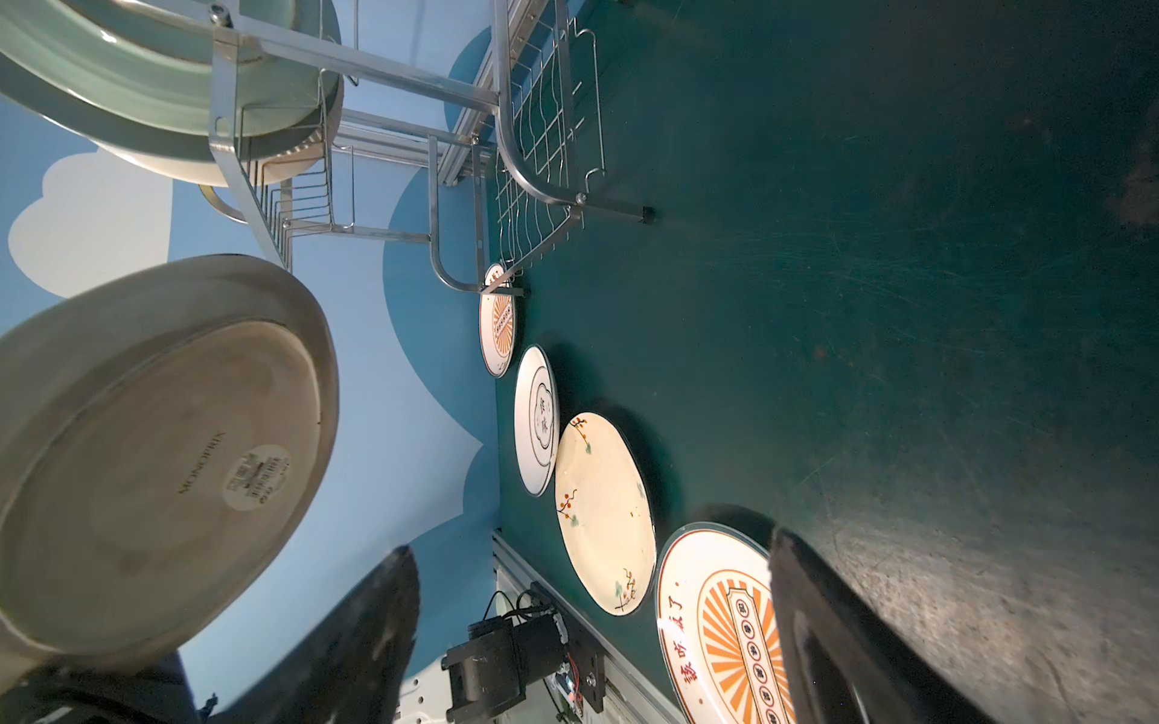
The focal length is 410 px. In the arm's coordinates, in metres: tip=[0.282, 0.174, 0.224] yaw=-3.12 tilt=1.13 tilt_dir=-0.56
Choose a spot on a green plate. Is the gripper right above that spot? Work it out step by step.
Green plate: pixel (118, 58)
Spot straight below the gripper: (949, 449)
Error right in the image ≈ -0.248 m
Error up in the image ≈ 0.206 m
Image right, in the arm's axes = (cos(yaw), sin(yaw)) = (cos(-3.12), sin(-3.12)) = (-1.000, -0.022)
Image up, in the arm's axes = (-sin(yaw), cos(yaw)) = (0.022, -1.000)
Move = error right × image right + error up × image up = -0.248 × (-1.000, -0.022) + 0.206 × (0.022, -1.000) = (0.253, -0.201) m
Target = tip + move = (0.282, 0.174) + (0.253, -0.201) = (0.535, -0.027) m
Distance to move = √(0.253² + (-0.201)²) = 0.323 m
Lined up (within 0.02 m)? 0.323 ≥ 0.02, so no
